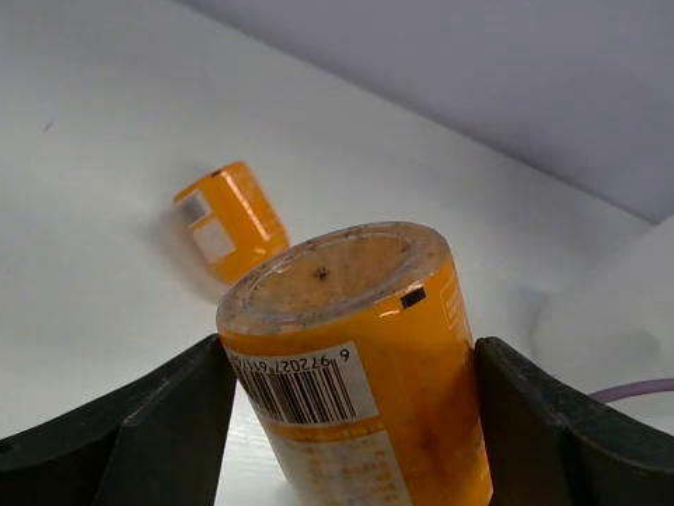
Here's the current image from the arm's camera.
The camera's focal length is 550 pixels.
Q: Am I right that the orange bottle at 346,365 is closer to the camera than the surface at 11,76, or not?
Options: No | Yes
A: Yes
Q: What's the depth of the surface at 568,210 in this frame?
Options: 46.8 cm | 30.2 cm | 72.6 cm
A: 72.6 cm
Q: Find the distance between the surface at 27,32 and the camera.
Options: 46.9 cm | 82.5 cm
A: 46.9 cm
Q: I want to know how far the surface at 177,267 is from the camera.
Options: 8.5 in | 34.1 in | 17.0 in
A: 17.0 in
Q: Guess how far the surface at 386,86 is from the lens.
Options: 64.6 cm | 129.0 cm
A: 64.6 cm
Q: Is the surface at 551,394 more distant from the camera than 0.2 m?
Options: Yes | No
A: No
